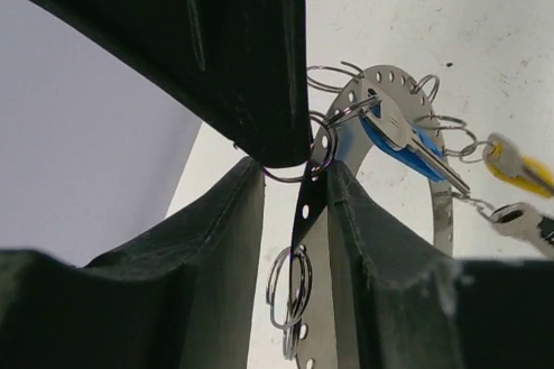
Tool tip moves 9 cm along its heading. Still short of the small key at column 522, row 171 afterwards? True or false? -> true
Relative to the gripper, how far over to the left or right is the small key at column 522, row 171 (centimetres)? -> right: 16.3 cm
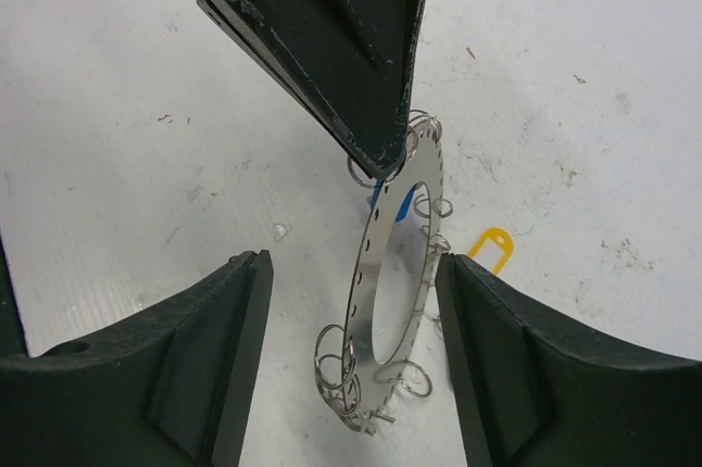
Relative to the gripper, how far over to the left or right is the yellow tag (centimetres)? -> right: 8.7 cm
